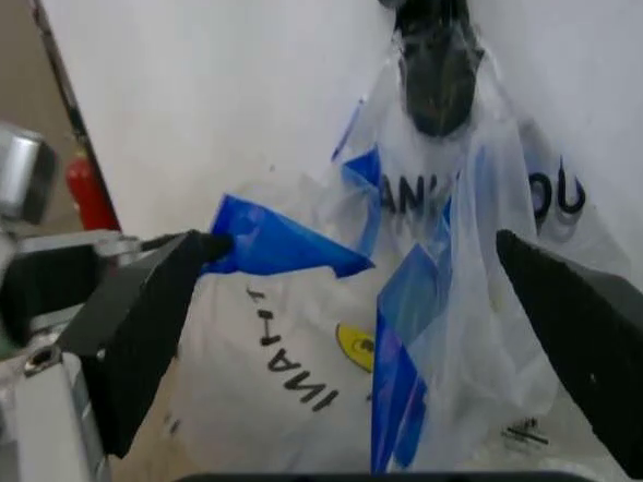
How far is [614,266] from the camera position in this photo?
30.4 centimetres

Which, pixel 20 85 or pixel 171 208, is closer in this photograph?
pixel 171 208

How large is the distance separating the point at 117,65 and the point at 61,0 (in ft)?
0.474

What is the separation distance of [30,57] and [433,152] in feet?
6.419

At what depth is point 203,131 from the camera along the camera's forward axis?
0.552 m

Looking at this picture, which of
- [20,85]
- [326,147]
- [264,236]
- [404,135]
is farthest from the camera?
[20,85]

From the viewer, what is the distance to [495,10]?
0.966ft

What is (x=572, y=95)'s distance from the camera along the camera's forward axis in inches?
11.30

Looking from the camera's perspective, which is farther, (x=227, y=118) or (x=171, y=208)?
(x=171, y=208)

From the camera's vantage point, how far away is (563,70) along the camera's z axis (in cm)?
28.5

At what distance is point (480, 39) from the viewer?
0.289 m

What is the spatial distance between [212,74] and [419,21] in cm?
31.1

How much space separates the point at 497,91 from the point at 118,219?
0.834 metres

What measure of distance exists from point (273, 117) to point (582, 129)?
33.2 centimetres

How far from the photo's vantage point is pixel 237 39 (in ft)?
1.476

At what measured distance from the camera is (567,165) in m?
0.298

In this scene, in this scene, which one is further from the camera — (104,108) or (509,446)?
(104,108)

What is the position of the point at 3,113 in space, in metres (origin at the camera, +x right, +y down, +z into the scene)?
(-1.407, -0.422, 1.504)

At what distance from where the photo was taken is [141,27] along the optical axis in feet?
1.768

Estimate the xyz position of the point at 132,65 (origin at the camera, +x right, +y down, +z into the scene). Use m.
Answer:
(-0.322, -0.224, 0.587)

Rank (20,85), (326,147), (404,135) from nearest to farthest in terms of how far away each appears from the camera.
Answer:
(404,135)
(326,147)
(20,85)

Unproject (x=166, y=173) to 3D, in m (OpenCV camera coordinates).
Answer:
(-0.292, -0.095, 0.654)

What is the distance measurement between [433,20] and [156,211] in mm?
620
